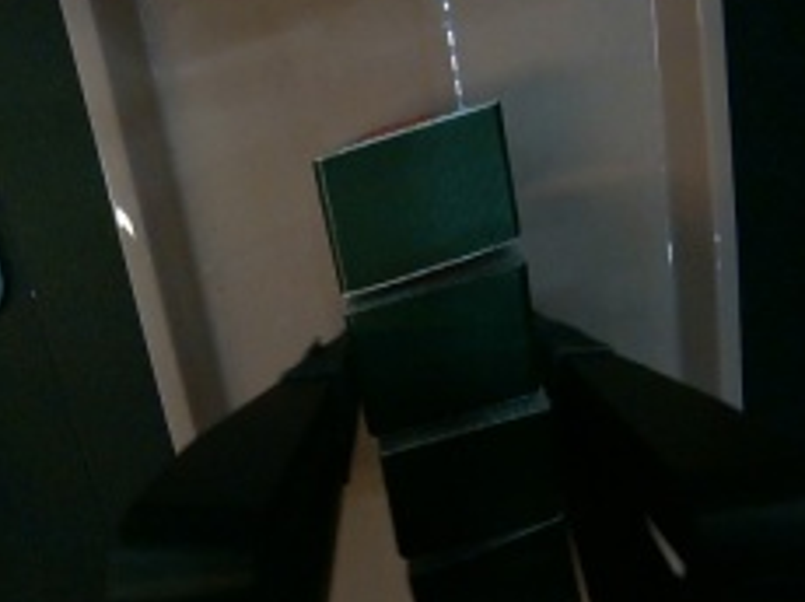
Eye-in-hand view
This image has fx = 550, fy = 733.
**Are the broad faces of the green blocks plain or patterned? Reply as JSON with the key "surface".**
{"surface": "plain"}

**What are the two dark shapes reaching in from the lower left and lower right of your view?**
They are the dark fingers of your gripper.

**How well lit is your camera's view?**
Dim and mostly dark

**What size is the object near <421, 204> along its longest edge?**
Roughly 37 mm.

